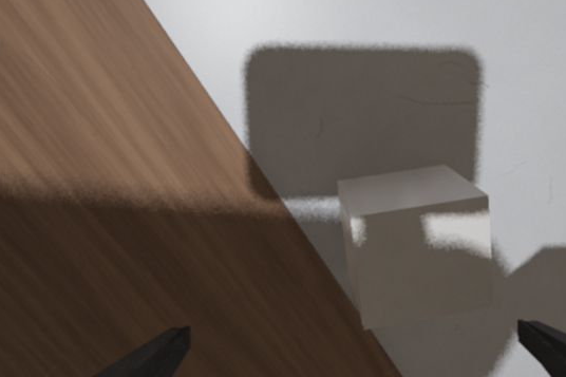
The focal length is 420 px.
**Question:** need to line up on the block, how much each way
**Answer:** 1.5 cm right, 2.7 cm up

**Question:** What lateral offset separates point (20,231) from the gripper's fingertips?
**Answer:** 10.2 cm left

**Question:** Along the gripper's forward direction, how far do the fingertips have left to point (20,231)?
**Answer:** 1.2 cm

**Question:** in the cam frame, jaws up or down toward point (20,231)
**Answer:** up

